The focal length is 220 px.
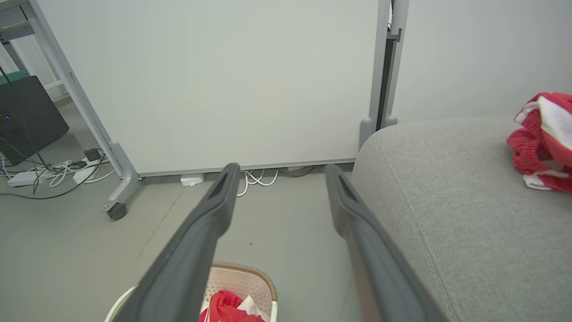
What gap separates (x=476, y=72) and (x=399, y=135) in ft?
1.498

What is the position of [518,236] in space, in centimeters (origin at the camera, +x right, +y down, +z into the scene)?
(23.9, 7.9, 20.7)

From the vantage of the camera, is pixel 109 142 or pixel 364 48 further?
pixel 109 142

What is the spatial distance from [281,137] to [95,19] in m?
0.650

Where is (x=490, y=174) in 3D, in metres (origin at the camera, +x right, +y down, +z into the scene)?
(0.276, 0.020, 0.279)

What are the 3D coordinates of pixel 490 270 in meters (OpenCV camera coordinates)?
(0.195, 0.105, 0.194)

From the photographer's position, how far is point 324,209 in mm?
739

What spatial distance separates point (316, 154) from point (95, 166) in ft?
3.822

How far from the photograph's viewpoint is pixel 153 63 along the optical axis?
66.2 centimetres

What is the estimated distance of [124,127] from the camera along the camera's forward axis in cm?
79.6

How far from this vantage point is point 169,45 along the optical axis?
0.631 meters

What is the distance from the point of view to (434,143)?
1.196ft

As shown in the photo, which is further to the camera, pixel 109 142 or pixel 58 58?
pixel 109 142

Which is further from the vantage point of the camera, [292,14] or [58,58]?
[58,58]

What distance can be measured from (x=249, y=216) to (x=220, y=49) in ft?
1.761

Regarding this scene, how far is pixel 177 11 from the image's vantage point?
1.904ft

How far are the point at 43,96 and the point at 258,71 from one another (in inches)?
77.23

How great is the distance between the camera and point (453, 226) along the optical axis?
240mm

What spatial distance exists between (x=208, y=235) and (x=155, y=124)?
0.848 meters

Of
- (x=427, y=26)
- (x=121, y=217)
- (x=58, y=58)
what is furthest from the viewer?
(x=121, y=217)

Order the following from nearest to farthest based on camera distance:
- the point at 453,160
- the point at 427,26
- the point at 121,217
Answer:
1. the point at 453,160
2. the point at 427,26
3. the point at 121,217

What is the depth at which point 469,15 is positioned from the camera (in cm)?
54.4

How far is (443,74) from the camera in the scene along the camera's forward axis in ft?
2.088
